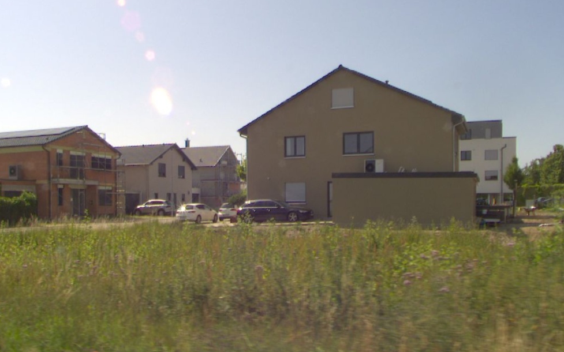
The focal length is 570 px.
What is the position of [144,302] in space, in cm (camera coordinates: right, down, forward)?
(-159, 140, 636)

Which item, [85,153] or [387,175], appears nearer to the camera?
[387,175]

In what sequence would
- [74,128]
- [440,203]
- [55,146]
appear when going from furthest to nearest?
[74,128]
[55,146]
[440,203]

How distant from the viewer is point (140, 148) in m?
63.5

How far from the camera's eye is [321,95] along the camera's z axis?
3645cm

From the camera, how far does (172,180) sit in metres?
54.1

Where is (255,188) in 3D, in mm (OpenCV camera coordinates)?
(-1792, 827, 37687)

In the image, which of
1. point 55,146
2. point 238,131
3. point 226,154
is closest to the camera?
point 238,131

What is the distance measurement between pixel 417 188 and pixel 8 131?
39.6 meters

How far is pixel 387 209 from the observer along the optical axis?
2907 centimetres

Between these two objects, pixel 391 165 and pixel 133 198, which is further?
pixel 133 198

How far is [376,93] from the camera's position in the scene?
116 feet

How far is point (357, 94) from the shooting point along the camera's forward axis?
117 feet

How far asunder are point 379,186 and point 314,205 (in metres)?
7.65

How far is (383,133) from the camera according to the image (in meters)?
35.0

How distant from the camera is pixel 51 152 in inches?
1754

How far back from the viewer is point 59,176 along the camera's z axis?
45139mm

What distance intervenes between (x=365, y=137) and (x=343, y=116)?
6.10 feet

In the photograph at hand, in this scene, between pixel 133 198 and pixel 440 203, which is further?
pixel 133 198

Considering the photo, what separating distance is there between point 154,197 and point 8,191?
19.1 meters

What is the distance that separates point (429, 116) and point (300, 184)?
8.70m

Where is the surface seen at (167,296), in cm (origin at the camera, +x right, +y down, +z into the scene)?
(-147, 148, 708)

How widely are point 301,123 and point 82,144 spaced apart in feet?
70.1
